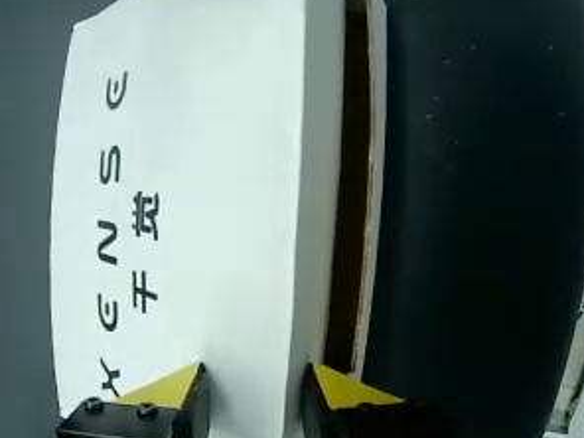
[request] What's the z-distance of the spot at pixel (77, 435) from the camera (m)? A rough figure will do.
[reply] approximately 0.07 m
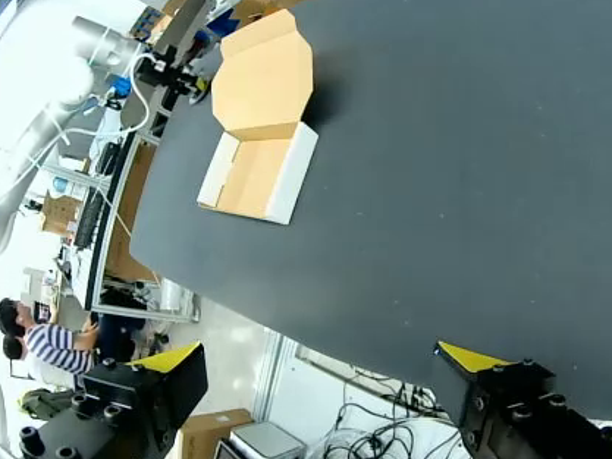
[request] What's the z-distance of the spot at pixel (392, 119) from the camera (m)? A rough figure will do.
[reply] approximately 0.36 m
